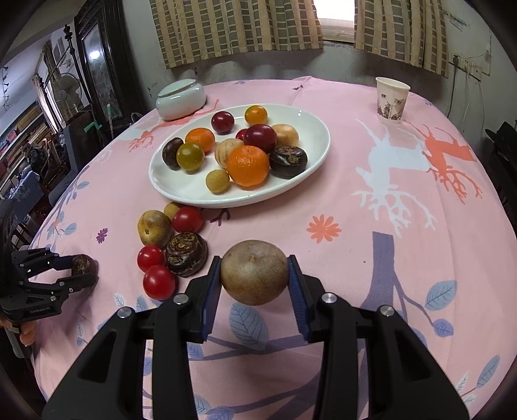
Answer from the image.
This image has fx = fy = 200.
Input: Scanning the photo from top to bottom, which of the tan round fruit seen at [254, 267] or the orange seen at [248, 162] would you reach last?
Output: the tan round fruit
Input: Consider two claims. First: the tan round fruit seen at [254, 267] is farther from the lens than the orange seen at [248, 162]. Second: the orange seen at [248, 162] is farther from the lens than the tan round fruit seen at [254, 267]. Which one is correct, the second claim or the first claim?
Output: the second claim
Input: Between the claim that the round brown fruit seen at [155, 229] is further left than the tan round fruit seen at [254, 267] and the claim that the tan round fruit seen at [254, 267] is further left than the round brown fruit seen at [155, 229], which is correct, the first claim or the second claim?
Output: the first claim
Input: Which direction should the orange seen at [248, 162] be nudged, left or right, to bring it sideways toward the round brown fruit seen at [155, 229] in the picture?
Output: left
Input: Reading the image from its top edge downward, does the orange seen at [248, 162] come before the round brown fruit seen at [155, 229]?
Output: yes
